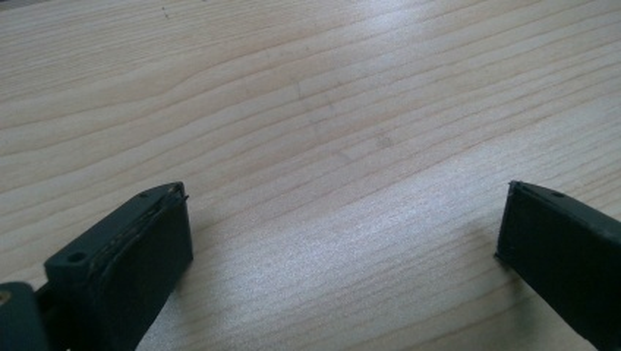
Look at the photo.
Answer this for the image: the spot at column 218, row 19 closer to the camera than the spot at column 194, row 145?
No
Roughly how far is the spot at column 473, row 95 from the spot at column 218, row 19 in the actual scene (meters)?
About 0.115 metres.
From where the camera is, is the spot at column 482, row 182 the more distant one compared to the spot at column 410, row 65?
No
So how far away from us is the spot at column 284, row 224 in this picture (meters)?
About 0.103 metres from the camera.
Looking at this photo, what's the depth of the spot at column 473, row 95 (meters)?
It's about 0.124 metres away.
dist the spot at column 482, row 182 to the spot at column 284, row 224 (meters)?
About 0.068 metres, straight-line.
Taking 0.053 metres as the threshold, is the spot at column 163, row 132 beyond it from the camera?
Yes
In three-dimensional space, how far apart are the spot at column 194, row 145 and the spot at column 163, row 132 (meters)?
That's roughly 0.014 metres.
